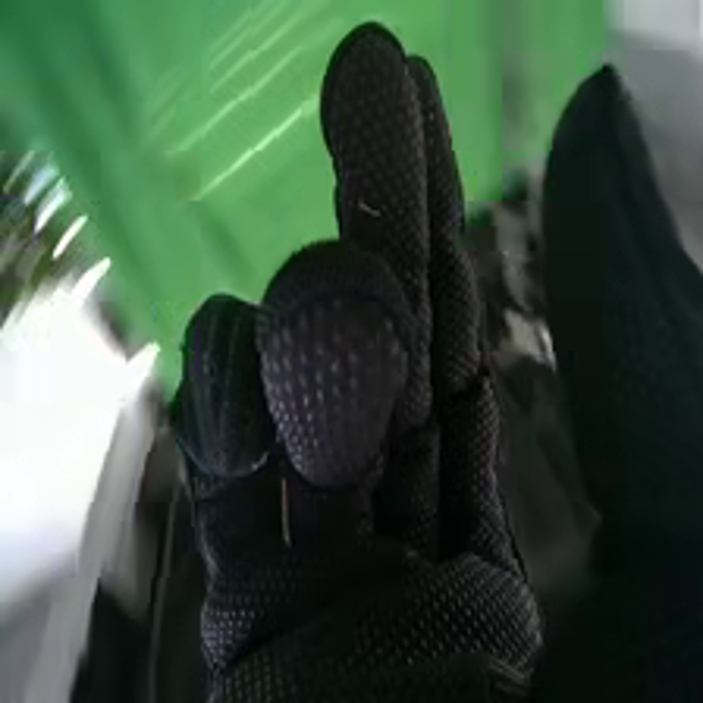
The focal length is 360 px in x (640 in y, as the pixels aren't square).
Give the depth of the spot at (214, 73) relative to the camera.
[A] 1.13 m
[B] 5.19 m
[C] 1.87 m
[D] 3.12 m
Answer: [A] 1.13 m
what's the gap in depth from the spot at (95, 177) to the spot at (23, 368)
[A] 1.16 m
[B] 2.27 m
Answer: [A] 1.16 m
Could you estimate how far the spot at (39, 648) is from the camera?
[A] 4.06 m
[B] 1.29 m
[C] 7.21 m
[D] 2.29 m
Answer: [D] 2.29 m
